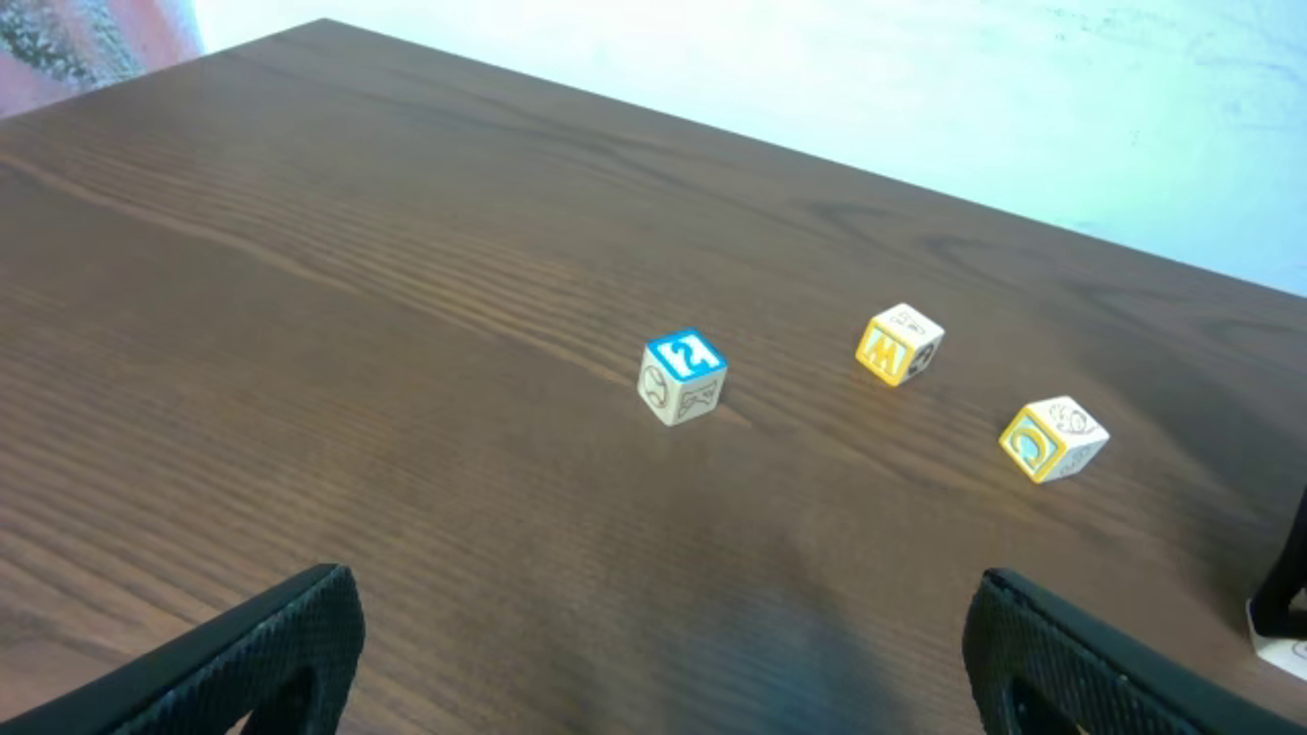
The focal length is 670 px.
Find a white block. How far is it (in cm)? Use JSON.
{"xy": [901, 337], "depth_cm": 35.2}
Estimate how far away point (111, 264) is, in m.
0.337
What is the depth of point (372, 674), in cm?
21.5
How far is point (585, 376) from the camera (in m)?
0.333
